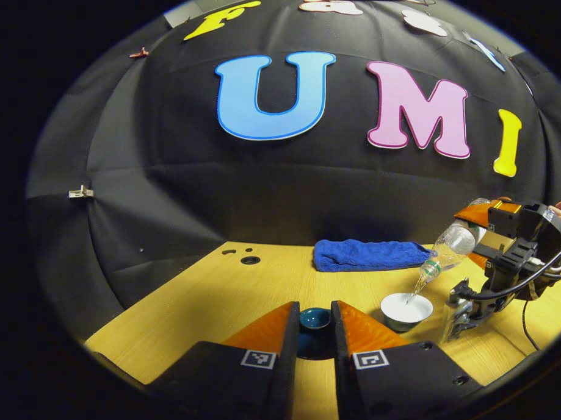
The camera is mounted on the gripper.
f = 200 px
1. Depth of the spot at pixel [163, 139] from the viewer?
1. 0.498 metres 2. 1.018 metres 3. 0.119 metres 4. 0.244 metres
1
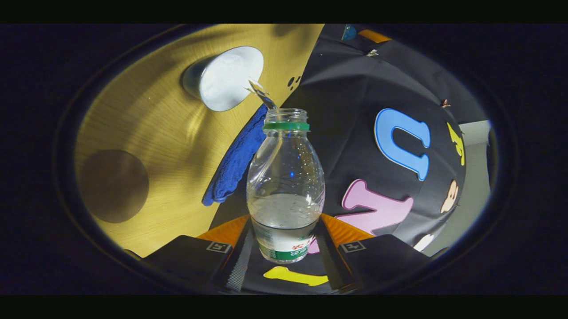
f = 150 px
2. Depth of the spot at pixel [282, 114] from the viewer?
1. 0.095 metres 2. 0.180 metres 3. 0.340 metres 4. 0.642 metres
1
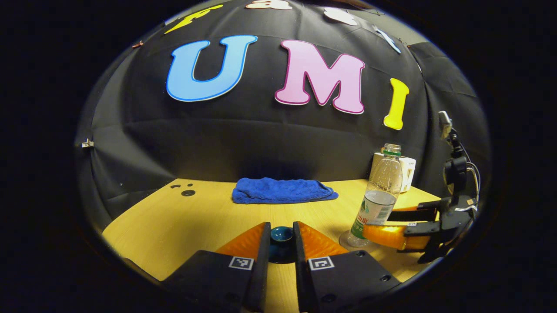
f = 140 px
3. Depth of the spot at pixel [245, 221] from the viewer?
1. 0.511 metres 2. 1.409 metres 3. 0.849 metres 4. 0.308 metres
4
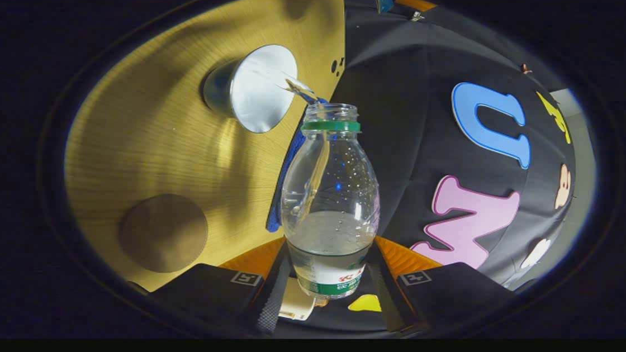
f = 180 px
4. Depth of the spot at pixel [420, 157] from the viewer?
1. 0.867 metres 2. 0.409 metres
2
